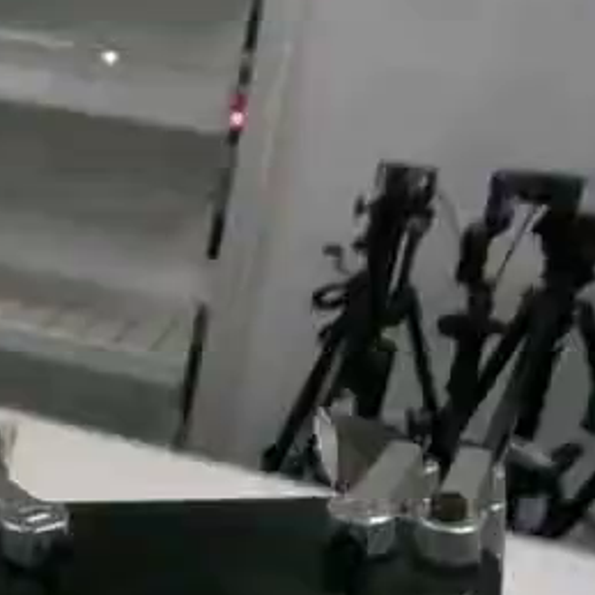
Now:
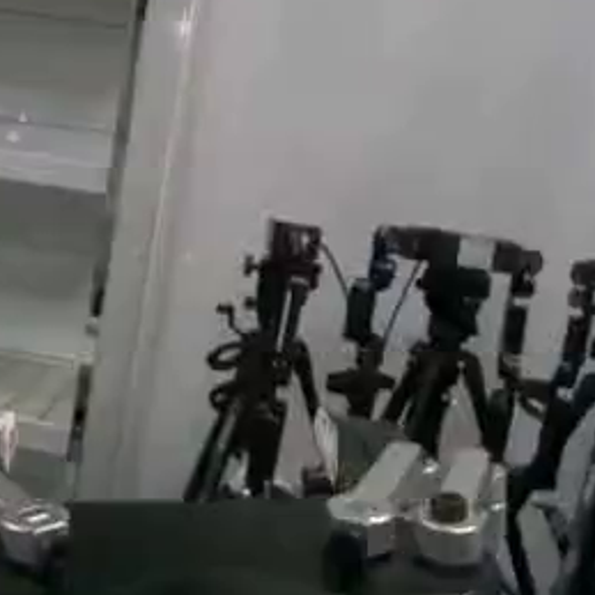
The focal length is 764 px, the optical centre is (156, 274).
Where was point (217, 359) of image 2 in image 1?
[322, 299]
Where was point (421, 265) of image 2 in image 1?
[539, 210]
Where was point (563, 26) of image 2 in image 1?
out of view
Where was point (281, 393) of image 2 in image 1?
[388, 335]
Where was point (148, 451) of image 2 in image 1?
[248, 390]
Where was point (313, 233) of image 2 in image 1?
[431, 175]
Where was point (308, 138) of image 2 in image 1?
[421, 77]
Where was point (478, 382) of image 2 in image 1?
[593, 331]
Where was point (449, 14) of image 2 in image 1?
out of view
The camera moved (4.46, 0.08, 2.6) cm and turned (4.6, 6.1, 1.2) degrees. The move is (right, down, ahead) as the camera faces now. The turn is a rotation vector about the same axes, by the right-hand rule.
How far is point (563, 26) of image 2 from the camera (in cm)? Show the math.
Same point in image 1: out of view, so can't triangulate
Estimated depth ≈ 150.2 cm
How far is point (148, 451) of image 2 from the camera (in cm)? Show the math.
Same point in image 1: (248, 390)
Lens distortion: small
Corrected for the turn = (248, 390) rotated by (-4.6, -6.1, -1.2) degrees = (170, 451)
Parallax in x = 170 - 148 = 22 px
Pixels from centre = 170 - 156 = 14 px
Depth = (focal length * move right - pixels from centre * move ahead) / parallax = (764 * 4.46 - 14 * 2.6) / 22 = (3407.44 - 36.4) / 22 = 3371.04 / 22 = 153.2 cm
